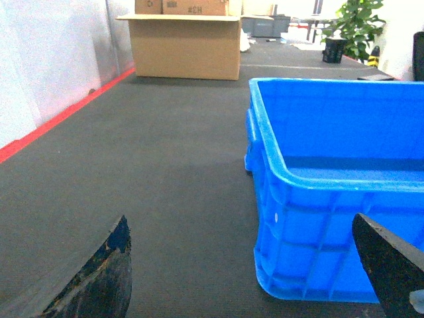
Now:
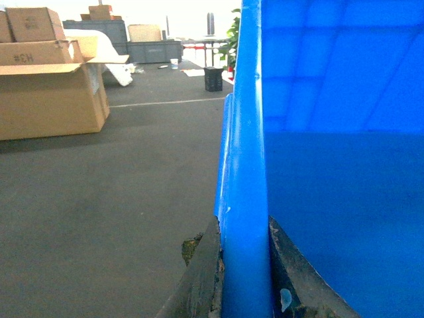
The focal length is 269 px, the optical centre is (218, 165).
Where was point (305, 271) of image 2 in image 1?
on the gripper
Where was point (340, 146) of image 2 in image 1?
out of view
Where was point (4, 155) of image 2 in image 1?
[170, 86]
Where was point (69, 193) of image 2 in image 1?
[231, 114]
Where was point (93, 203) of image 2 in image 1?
hidden
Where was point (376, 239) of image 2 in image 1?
out of view
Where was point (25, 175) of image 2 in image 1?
[192, 100]
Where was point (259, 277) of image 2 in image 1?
moved
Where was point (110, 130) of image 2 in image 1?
[246, 80]
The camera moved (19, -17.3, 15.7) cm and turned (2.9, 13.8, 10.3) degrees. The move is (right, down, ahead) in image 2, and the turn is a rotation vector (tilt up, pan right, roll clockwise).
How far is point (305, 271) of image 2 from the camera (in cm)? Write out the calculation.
Same point in image 1: it moves with the camera, so can't triangulate
Estimated depth ≈ 7.1 cm
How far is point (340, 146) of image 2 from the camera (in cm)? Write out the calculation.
Same point in image 1: out of view, so can't triangulate
Estimated depth ≈ 30.3 cm
